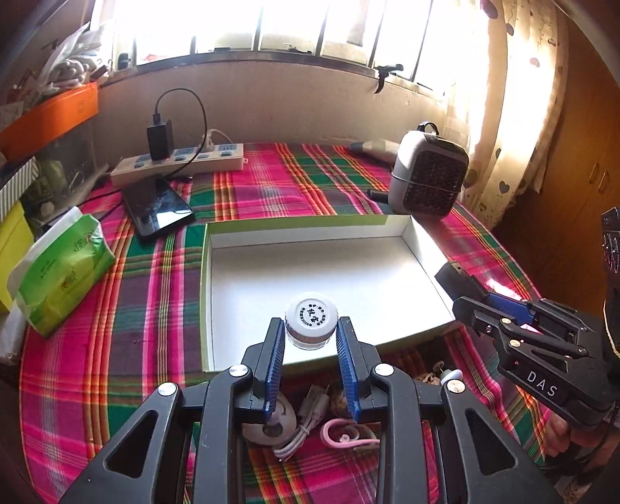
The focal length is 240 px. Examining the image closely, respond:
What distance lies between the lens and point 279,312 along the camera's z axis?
0.200 m

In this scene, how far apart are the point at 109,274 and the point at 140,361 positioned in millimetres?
114

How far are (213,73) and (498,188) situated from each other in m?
0.986

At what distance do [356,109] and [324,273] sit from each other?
0.485m

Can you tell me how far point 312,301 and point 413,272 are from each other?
0.183 m

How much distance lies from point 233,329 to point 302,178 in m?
0.279

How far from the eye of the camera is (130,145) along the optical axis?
37.9 centimetres

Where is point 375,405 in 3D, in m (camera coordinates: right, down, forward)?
(0.021, 0.045, 0.064)

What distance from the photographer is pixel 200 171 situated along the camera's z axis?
34.8 centimetres

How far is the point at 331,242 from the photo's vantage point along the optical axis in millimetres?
273

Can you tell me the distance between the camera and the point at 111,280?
0.187 m

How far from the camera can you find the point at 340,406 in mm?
133

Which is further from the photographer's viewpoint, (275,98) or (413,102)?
(413,102)

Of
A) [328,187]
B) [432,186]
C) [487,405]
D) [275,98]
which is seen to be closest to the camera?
[487,405]

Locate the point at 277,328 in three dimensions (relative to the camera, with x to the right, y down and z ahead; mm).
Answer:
(-15, 30, 107)

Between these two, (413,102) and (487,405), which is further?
(413,102)

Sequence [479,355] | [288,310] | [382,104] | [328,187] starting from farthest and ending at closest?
[382,104] > [328,187] > [479,355] > [288,310]

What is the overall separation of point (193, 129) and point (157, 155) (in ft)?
0.504

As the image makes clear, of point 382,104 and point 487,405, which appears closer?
point 487,405

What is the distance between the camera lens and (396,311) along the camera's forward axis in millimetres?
219

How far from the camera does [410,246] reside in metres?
0.286

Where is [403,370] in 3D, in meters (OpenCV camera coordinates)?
(0.081, 0.092, 0.178)

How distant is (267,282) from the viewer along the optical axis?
22.0 centimetres
